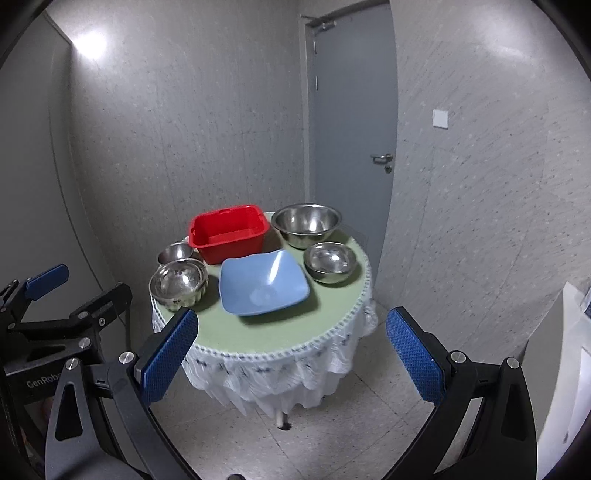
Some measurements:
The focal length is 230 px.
Input: Out of the cloth located at (x=281, y=373) and point (x=198, y=86), which is closer in? Reply in plain English.
Output: Between the cloth located at (x=281, y=373) and point (x=198, y=86), the one closer to the camera is the cloth located at (x=281, y=373).
Input: Which of point (x=181, y=223) or point (x=273, y=271) is the shorter distance from the camera? Reply in plain English.
Output: For point (x=181, y=223) versus point (x=273, y=271), closer to the camera is point (x=273, y=271).
Input: Which of these is closer to the viewer: point (x=289, y=105) or point (x=201, y=344)? Reply in plain English.
Output: Depth-wise, of point (x=289, y=105) and point (x=201, y=344), the nearer is point (x=201, y=344).
